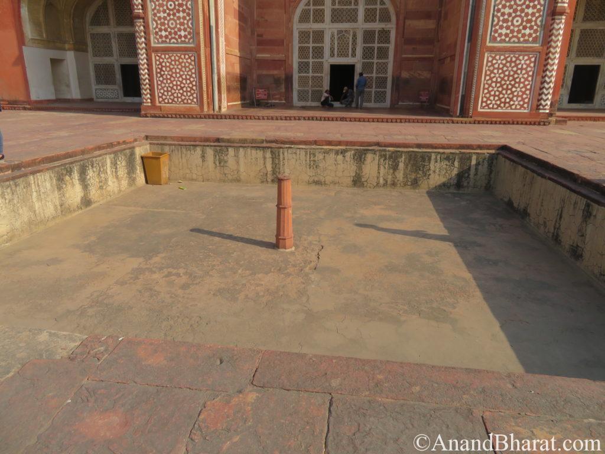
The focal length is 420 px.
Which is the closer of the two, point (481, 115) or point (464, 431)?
point (464, 431)

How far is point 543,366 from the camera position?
2174mm

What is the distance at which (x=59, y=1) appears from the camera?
1211cm

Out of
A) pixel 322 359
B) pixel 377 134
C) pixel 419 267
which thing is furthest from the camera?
pixel 377 134

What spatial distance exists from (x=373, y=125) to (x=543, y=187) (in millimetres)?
4311

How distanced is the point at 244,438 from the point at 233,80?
33.9 ft

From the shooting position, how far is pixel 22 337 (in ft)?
6.65

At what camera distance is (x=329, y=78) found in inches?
491

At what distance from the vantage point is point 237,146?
5891 mm

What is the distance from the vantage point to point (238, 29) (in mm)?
10906

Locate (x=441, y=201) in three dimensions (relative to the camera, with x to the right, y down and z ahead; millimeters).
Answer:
(1739, -314, 5305)

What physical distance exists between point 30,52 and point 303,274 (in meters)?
12.1

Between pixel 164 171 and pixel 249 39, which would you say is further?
pixel 249 39

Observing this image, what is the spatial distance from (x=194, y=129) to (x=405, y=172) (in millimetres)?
3584

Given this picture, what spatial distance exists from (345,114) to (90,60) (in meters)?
8.87

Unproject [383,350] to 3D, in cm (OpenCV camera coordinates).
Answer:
(43, 66, 229)

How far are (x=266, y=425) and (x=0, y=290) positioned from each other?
7.56 ft

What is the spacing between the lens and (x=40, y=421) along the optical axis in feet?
5.07

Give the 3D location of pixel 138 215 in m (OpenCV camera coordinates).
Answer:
(-1.76, -0.12, 4.56)

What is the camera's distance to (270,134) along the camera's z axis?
6387mm

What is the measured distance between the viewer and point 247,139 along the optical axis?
19.4 ft

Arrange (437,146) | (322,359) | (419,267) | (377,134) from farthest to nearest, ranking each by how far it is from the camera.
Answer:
(377,134), (437,146), (419,267), (322,359)
